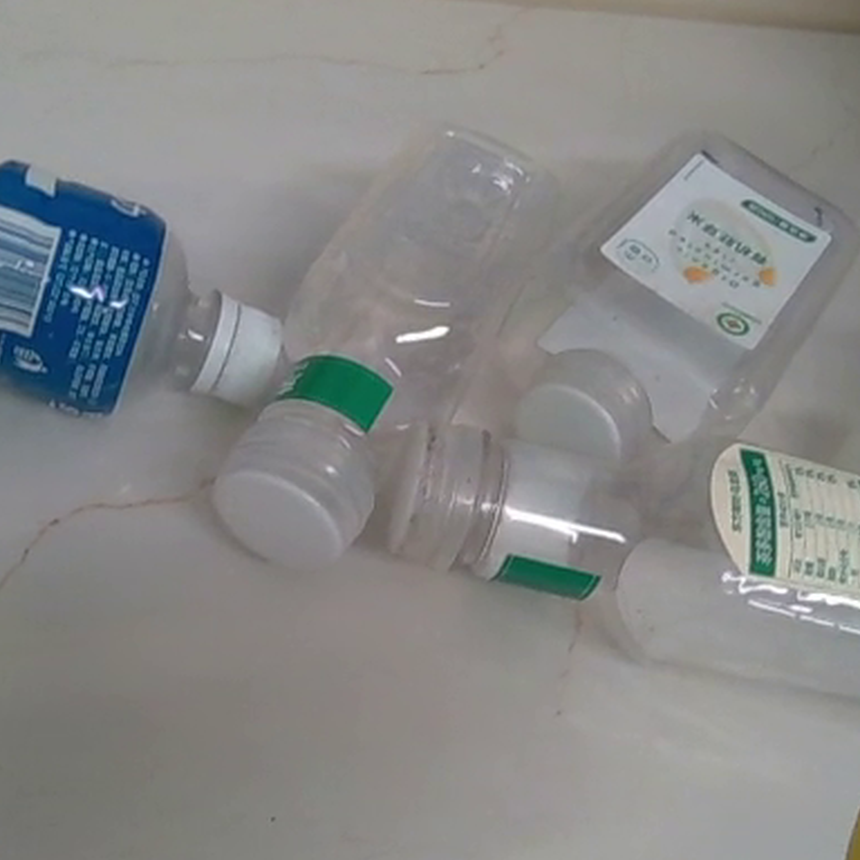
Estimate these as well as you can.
- Suppose the image is mirrored across its horizontal midline. Is the white label at [717, 245] then right or left of centre?
- Right.
- If a strip of tape covers one side edge of the picture far enough to hide the white label at [717, 245] but not the blue label at [57, 290], which edge is it on: right or left?
- Right.
- Gripper yanks the blue label at [57, 290] sideways, camera view: which way does it go, right or left?
- Right.
